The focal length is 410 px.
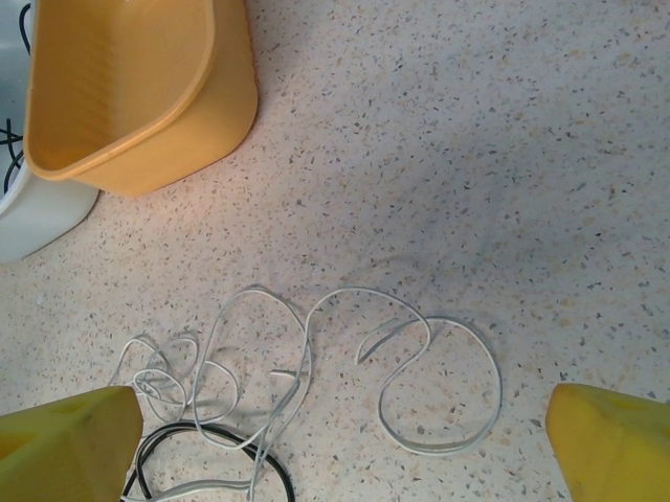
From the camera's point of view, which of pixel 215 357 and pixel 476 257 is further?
pixel 215 357

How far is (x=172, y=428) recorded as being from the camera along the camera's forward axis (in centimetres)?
24.0

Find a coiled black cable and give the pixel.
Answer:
(213,429)

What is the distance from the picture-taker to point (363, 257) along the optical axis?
0.739ft

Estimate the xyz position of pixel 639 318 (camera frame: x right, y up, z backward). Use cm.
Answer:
(12.4, -2.6, -16.7)

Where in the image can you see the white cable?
(434, 451)

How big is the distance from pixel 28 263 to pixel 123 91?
0.569 feet

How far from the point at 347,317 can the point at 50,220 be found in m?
0.25

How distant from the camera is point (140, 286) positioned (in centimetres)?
29.4

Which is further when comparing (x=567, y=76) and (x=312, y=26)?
(x=312, y=26)

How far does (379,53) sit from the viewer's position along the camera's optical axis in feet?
0.84

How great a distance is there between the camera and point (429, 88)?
23.4 cm

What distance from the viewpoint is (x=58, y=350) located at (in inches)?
12.38

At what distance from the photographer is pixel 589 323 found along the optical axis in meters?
0.17

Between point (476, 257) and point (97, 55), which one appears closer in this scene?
point (476, 257)

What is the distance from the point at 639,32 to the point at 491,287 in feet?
0.46

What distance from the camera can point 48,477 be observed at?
6.6 centimetres

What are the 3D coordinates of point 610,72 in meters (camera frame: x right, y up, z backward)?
(0.132, 0.088, -0.195)

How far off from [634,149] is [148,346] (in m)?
0.30

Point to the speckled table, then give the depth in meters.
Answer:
(503, 157), 0.207 meters
